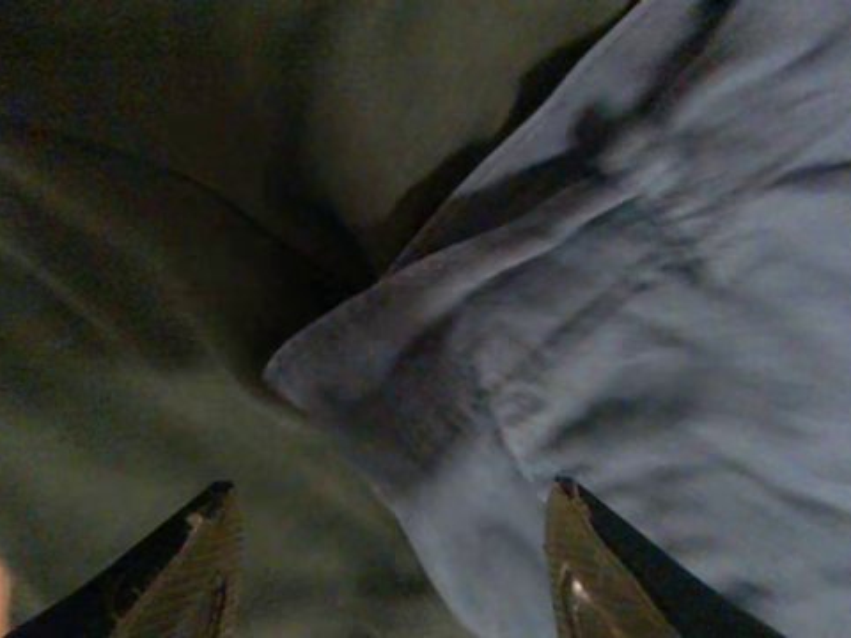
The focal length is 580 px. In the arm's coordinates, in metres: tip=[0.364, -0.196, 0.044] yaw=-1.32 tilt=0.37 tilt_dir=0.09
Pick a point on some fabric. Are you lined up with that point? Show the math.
Fabric: pixel (656, 325)
Where the gripper would land: (380, 460)
Error right in the image: about 0.063 m
Error up in the image: about 0.031 m
Image right, in the arm's axes = (cos(yaw), sin(yaw)) = (cos(-1.32), sin(-1.32)) = (0.248, -0.969)
Image up, in the arm's axes = (-sin(yaw), cos(yaw)) = (0.969, 0.248)
Move = error right * image right + error up * image up = 0.063 * (0.248, -0.969) + 0.031 * (0.969, 0.248) = (0.046, -0.053) m
Goal = tip + move = (0.364, -0.196) + (0.046, -0.053) = (0.410, -0.249) m
Distance to move = sqrt(0.046^2 + (-0.053)^2) = 0.070 m
Lined up (within 0.02 m)? 0.070 >= 0.02, so no
